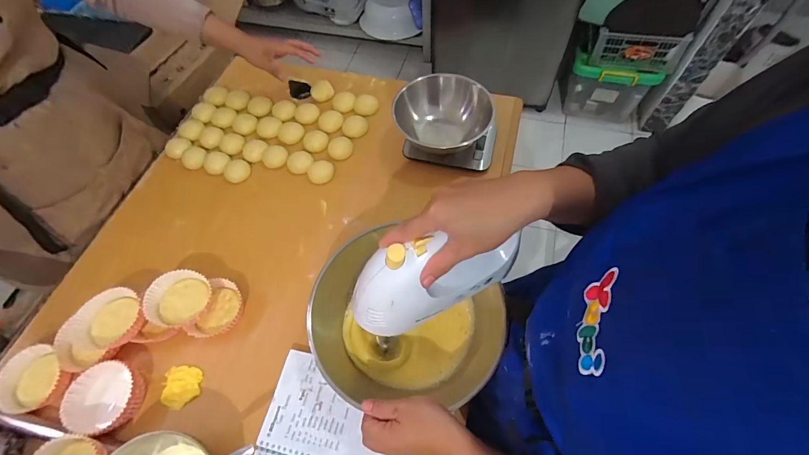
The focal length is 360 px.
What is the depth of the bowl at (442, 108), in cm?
69.7
